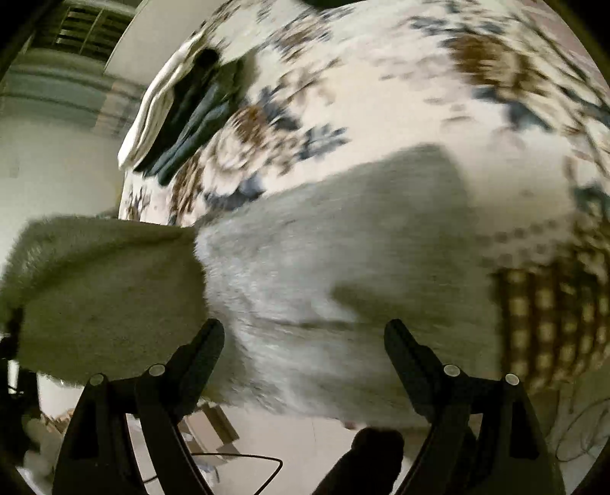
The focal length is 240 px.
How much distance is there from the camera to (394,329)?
0.10m

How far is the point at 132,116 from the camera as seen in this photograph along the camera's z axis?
1.40 m

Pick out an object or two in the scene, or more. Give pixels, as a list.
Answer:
- floral bedspread (381, 95)
- pants (335, 243)
